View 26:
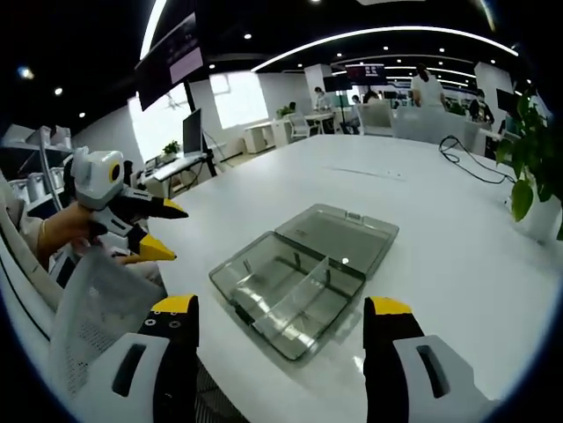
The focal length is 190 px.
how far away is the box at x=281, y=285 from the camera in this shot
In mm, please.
243
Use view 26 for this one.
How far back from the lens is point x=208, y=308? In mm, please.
228
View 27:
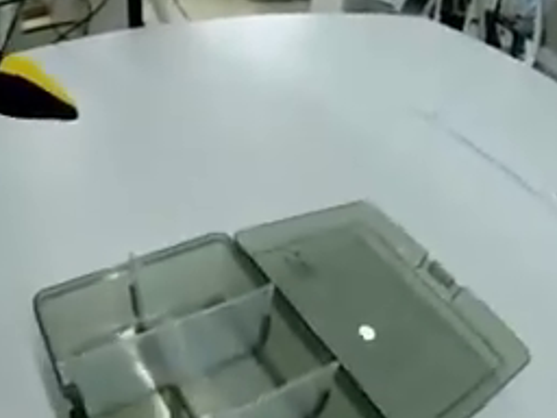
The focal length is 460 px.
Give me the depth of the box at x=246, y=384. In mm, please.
233
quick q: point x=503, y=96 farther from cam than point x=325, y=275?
Yep.
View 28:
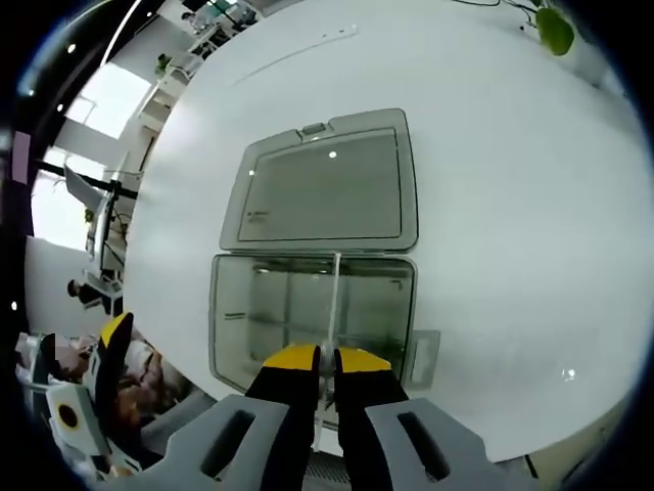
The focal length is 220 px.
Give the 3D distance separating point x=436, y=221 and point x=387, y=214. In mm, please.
47
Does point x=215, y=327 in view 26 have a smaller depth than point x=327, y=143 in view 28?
Nope.
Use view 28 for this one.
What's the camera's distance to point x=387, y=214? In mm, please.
130
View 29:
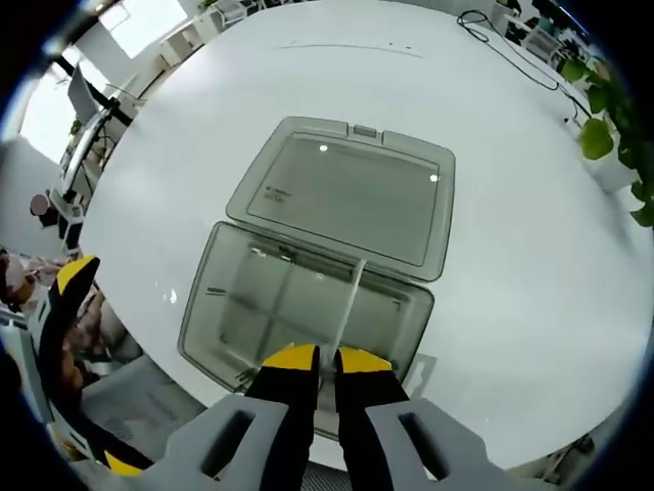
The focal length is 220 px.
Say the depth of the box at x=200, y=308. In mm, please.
147
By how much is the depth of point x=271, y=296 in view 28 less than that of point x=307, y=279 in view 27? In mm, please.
74
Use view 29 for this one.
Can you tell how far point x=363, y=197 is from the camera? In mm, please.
155
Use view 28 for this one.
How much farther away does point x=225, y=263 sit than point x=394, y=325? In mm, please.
30
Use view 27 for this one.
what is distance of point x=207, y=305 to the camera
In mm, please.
274
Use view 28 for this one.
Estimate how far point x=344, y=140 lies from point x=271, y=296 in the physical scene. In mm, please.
151
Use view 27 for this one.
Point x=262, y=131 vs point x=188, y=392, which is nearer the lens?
point x=188, y=392
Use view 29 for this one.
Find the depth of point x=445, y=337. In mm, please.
146
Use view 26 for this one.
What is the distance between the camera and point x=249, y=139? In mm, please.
4564
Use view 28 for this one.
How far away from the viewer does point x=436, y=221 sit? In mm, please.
146
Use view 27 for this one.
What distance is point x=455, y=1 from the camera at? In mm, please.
3535
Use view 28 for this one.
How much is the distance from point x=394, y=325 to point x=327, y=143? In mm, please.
154
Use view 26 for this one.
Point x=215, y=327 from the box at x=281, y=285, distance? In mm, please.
108
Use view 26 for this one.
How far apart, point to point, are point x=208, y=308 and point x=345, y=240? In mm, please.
222
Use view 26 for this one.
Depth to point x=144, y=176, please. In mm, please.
2032
